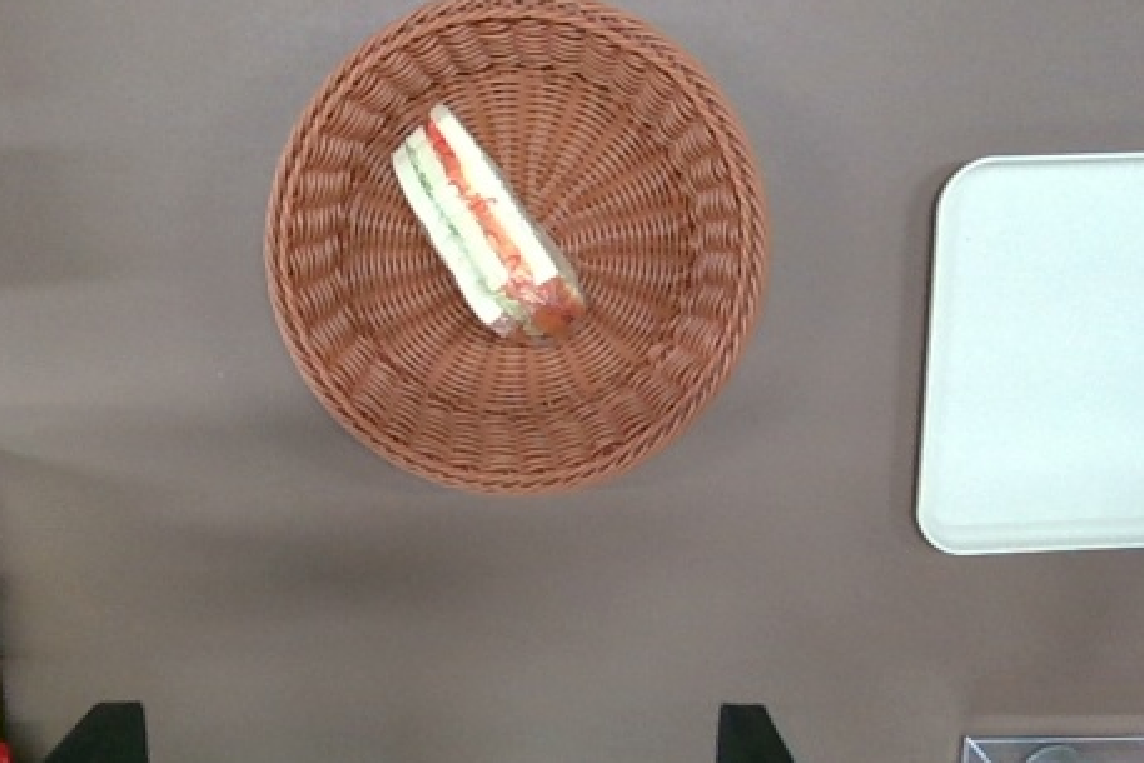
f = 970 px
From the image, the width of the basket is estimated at 28.4 cm.
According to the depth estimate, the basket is 59.0 cm from the camera.
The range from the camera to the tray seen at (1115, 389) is 64.4 cm.
